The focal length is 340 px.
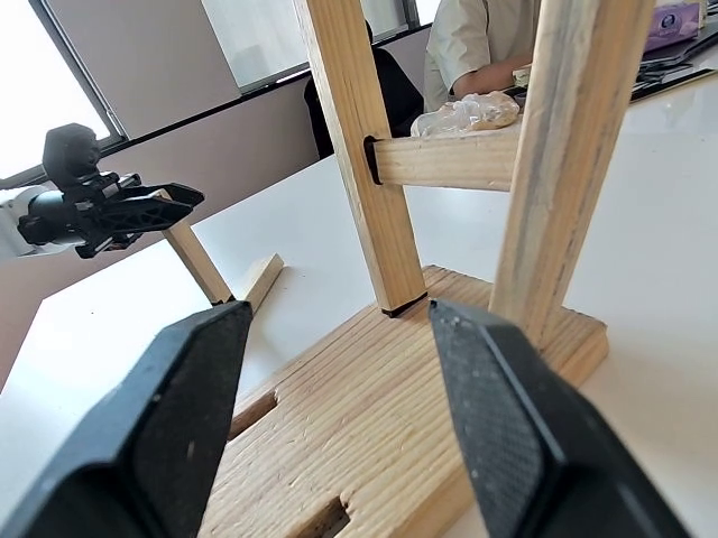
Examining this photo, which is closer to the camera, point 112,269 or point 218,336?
point 218,336

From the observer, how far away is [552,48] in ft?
0.324

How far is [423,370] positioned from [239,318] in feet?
0.426

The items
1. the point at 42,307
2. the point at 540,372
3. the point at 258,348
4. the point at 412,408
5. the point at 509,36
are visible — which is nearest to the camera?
the point at 540,372

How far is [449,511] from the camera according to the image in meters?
0.149

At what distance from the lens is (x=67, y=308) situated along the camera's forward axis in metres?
0.564

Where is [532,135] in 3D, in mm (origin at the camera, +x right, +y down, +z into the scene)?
(60, -51, 114)

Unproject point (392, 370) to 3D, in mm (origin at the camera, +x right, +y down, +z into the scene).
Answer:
(25, 49, 204)

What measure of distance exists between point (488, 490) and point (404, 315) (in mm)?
174

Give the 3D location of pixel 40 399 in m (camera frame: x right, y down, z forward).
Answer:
(-0.326, 0.117, 0.355)

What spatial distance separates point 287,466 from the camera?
0.174 meters

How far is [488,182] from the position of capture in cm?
15.2

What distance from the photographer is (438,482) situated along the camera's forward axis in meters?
0.146

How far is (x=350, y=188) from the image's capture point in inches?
8.80

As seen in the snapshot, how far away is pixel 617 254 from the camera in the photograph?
9.91 inches

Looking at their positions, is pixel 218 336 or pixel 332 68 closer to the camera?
pixel 218 336

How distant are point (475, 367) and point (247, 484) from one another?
5.97 inches

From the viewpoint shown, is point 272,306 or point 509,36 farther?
point 509,36

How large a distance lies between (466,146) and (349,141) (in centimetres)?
7.8

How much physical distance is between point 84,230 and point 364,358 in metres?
0.258

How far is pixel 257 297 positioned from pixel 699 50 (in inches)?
34.49

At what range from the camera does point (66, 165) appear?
0.895 ft

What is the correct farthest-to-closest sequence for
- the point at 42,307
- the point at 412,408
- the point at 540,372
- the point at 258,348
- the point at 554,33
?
the point at 42,307 → the point at 258,348 → the point at 412,408 → the point at 554,33 → the point at 540,372
